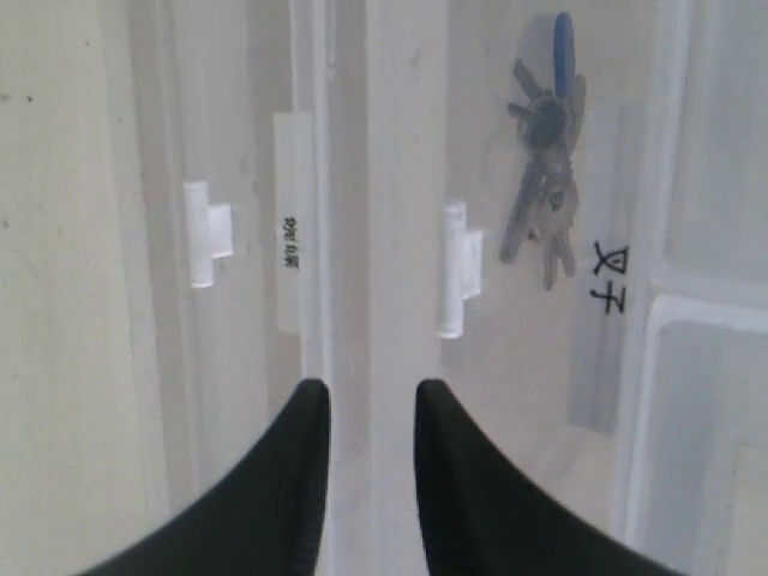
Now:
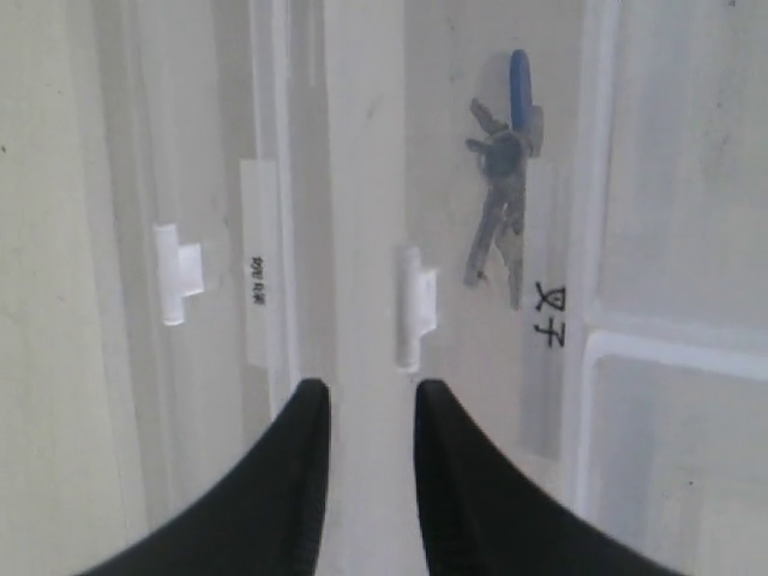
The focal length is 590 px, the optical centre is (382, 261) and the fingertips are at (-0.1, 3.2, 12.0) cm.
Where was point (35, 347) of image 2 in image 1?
[59, 307]
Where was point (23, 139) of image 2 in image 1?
[50, 92]
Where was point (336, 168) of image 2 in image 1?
[375, 126]
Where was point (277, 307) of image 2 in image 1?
[310, 272]
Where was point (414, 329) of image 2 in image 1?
[456, 293]
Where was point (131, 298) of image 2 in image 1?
[158, 258]
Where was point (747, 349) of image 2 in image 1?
out of view
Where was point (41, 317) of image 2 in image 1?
[65, 276]
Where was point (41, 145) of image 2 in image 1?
[68, 98]
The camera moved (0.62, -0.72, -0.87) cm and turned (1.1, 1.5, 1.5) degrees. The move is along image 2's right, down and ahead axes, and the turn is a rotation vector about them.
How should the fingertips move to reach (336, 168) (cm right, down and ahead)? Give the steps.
Match in image 1: (375, 126)
Lens distortion: small
Corrected for the turn = (375, 126) rotated by (-1.1, -1.5, -1.5) degrees = (356, 138)
Parallax in y = 138 - 168 = -30 px
Pixels from centre = 138 - 261 = -123 px
Depth = (focal length · move down - pixels from centre · move ahead) / parallax = (590 · (-0.72) - (-123) · (-0.87)) / (-30) = (-424.8 - 107.01) / (-30) = -531.81 / (-30) = 17.7 cm
Right of the camera = (x - centre x) · depth / focal length = (336 - 382) · 17.7 / 590 = -1.4 cm
Down from the camera = (y - centre y) · depth / focal length = (168 - 261) · 17.7 / 590 = -2.8 cm
From the fingertips = (right, down, depth) - fingertips = (-1.4, -2.8, 17.7) - (-0.1, 3.2, 12.0) = (-1.3, -6.0, 5.7) cm
Between the fingers? no
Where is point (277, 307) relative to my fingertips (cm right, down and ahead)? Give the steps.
Match in image 1: (310, 272)
Lens distortion: small
Corrected for the turn = (310, 272) rotated by (-1.1, -1.5, -1.5) degrees = (295, 285)
Parallax in y = 285 - 307 = -22 px
Pixels from centre = 285 - 261 = 24 px
Depth = (focal length · move down - pixels from centre · move ahead) / parallax = (590 · (-0.72) - 24 · (-0.87)) / (-22) = (-424.8 - (-20.88)) / (-22) = -403.92 / (-22) = 18.4 cm
Right of the camera = (x - centre x) · depth / focal length = (277 - 382) · 18.4 / 590 = -3.3 cm
Down from the camera = (y - centre y) · depth / focal length = (307 - 261) · 18.4 / 590 = 1.4 cm
From the fingertips = (right, down, depth) - fingertips = (-3.3, 1.4, 18.4) - (-0.1, 3.2, 12.0) = (-3.2, -1.8, 6.4) cm
Between the fingers? no
